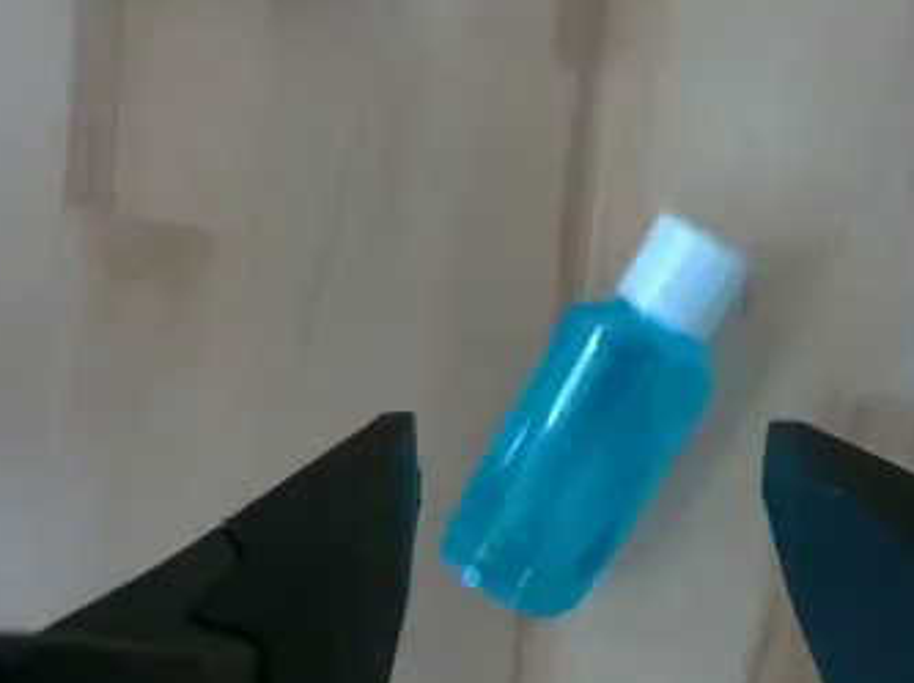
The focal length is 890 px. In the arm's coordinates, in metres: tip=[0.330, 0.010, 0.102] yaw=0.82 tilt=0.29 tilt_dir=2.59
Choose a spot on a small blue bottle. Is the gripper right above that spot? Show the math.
Small blue bottle: at (588, 456)
Where the gripper would land: (586, 377)
Offset right in the picture ~ 0.001 m
Offset up in the picture ~ -0.016 m
Picture right, in the arm's axes = (cos(yaw), sin(yaw)) = (cos(0.82), sin(0.82)) = (0.682, 0.731)
Picture up, in the arm's axes = (-sin(yaw), cos(yaw)) = (-0.731, 0.682)
Move = offset right * picture right + offset up * picture up = 0.001 * (0.682, 0.731) + (-0.016) * (-0.731, 0.682) = (0.012, -0.010) m
New position = tip + move = (0.330, 0.010) + (0.012, -0.010) = (0.342, 0.000) m
Length of the move = sqrt(0.012**2 + (-0.010)**2) = 0.016 m
Lined up (within 0.02 m)? 0.016 < 0.02, so yes
